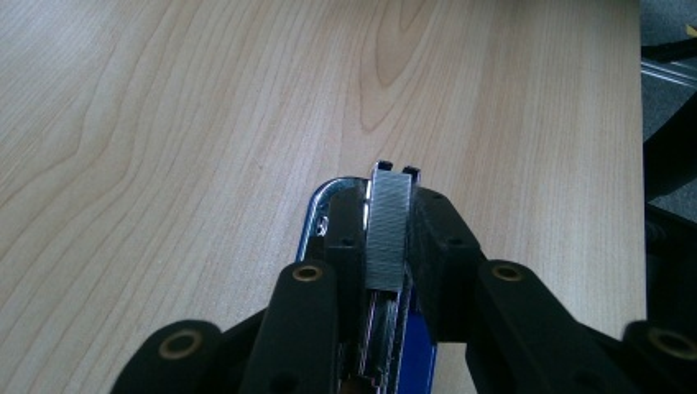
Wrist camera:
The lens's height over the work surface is 143 millimeters.
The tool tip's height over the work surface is 36 millimeters.
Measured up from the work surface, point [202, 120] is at 0 millimeters.
